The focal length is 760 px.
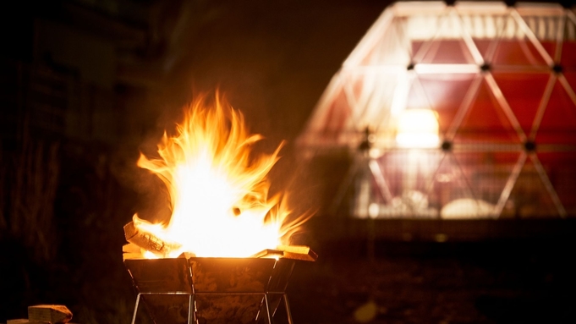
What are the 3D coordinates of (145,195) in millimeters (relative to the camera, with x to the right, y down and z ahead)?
(-1448, 345, 7727)

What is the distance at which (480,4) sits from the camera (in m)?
11.7

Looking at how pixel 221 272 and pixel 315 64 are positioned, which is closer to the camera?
pixel 221 272

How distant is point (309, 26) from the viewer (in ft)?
38.8

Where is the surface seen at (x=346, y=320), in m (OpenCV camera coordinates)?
(0.51, 1.39, 6.68)

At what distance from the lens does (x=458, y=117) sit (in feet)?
38.3

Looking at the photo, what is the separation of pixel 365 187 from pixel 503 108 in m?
2.60

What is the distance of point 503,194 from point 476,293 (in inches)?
145

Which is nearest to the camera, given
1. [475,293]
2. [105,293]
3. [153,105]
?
[105,293]

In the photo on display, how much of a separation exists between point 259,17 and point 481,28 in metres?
3.50

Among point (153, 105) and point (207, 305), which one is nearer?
point (207, 305)

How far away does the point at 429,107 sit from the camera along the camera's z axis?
11.7 metres

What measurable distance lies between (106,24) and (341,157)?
5.32m

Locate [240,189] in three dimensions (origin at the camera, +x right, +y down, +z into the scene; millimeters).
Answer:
(-280, 160, 4488)

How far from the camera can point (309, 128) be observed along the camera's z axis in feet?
37.9

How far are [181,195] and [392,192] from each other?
280 inches

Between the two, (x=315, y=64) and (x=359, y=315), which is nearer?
(x=359, y=315)

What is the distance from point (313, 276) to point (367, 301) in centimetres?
88

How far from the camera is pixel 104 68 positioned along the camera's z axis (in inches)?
557

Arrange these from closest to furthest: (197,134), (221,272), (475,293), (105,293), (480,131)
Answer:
(221,272) → (197,134) → (105,293) → (475,293) → (480,131)

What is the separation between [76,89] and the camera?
1279cm

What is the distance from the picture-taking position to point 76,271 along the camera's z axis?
6.70 metres

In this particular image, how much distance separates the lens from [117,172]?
7773 millimetres
